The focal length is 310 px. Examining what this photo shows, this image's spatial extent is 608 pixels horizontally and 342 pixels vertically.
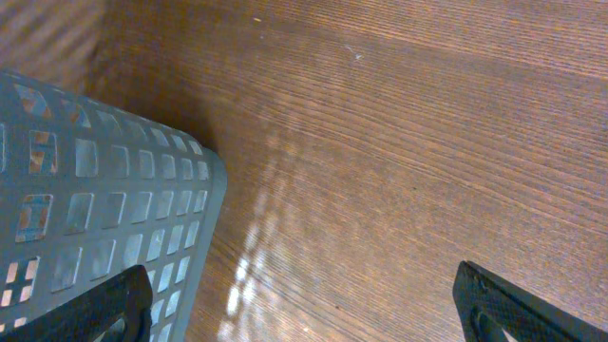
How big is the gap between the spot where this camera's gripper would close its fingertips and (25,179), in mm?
150

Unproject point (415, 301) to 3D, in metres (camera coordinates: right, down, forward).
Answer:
(0.094, 0.110, 0.261)

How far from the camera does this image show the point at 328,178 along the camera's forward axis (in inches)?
11.79

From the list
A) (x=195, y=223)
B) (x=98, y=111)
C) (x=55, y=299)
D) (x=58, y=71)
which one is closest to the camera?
(x=55, y=299)

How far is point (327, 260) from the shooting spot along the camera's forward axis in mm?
295

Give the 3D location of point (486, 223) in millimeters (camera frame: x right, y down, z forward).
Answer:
(144, 41, 242)

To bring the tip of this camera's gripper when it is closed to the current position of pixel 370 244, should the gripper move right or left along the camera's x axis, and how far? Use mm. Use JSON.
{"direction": "right", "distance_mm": 60}

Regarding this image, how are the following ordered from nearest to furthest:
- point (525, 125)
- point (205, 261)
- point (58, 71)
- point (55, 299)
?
point (55, 299)
point (525, 125)
point (205, 261)
point (58, 71)

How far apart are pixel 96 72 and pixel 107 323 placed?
504mm

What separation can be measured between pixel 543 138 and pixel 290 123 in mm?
216

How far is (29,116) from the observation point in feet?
0.506

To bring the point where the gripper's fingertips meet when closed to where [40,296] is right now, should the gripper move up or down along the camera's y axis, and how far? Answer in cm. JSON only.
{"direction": "down", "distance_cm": 3.6}

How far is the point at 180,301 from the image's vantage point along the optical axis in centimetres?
32.2

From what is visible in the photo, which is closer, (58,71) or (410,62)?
(410,62)

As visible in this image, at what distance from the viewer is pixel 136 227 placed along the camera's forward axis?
0.226 meters

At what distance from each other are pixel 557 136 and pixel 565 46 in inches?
2.66

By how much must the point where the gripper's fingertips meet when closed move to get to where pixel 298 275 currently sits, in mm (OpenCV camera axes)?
(-5, 69, 211)

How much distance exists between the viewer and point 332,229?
295 mm

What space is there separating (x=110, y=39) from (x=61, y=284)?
0.403 metres

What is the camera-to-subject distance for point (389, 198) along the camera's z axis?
0.900 feet

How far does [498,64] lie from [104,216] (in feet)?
1.017

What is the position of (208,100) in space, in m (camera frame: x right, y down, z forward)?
(-0.115, -0.085, 0.367)

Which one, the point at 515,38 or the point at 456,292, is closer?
the point at 456,292

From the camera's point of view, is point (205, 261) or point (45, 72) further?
point (45, 72)

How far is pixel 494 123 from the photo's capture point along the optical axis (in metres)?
0.244

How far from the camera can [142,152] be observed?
22.1 centimetres

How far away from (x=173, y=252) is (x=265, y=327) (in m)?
0.124
